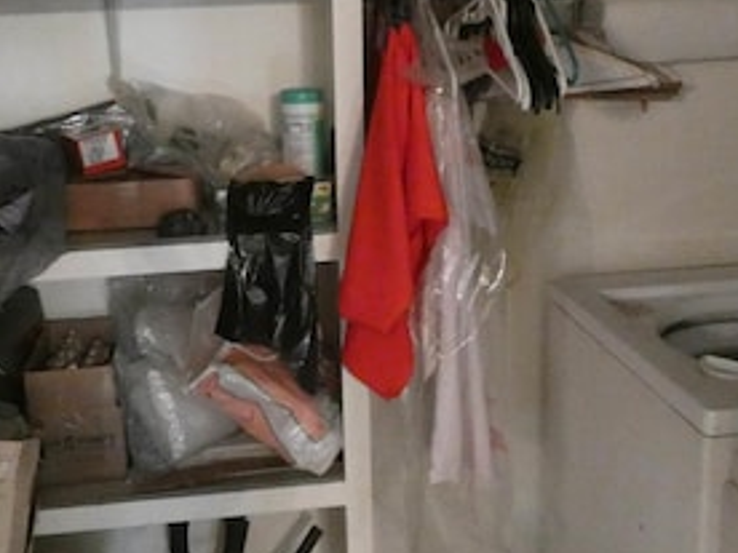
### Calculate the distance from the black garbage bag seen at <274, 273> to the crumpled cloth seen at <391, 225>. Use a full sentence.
The Euclidean distance from the black garbage bag seen at <274, 273> to the crumpled cloth seen at <391, 225> measures 0.20 meters.

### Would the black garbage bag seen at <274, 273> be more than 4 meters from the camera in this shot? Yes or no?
no

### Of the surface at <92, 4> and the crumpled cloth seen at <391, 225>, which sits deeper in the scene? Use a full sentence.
In terms of distance to the camera, between the surface at <92, 4> and the crumpled cloth seen at <391, 225> the larger belongs to the surface at <92, 4>.

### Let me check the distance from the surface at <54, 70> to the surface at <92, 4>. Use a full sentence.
Measured point to point, the surface at <54, 70> and the surface at <92, 4> are 0.13 meters apart.

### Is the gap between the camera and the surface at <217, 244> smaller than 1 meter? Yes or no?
no

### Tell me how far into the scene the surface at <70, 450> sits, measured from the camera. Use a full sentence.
In this image, the depth of the surface at <70, 450> is roughly 1.84 meters.

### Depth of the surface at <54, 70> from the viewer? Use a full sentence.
The camera is separated from the surface at <54, 70> by 1.98 meters.

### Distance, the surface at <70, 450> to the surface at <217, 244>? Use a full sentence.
Going straight from the surface at <70, 450> to the surface at <217, 244> covers 0.42 meters.

